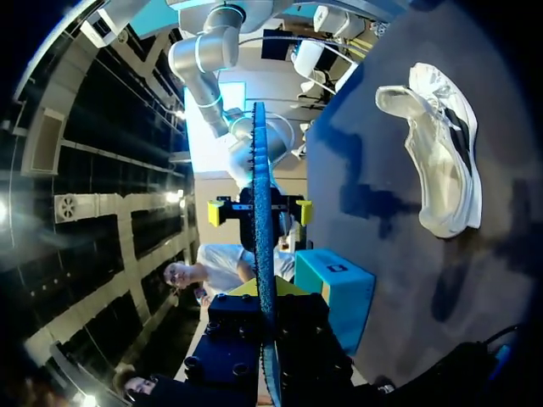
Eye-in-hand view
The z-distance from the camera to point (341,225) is 62cm.
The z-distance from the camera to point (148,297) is 348cm.
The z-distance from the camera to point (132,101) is 276cm.
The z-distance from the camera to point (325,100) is 176cm.
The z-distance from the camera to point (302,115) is 210cm.
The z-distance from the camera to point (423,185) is 18cm.
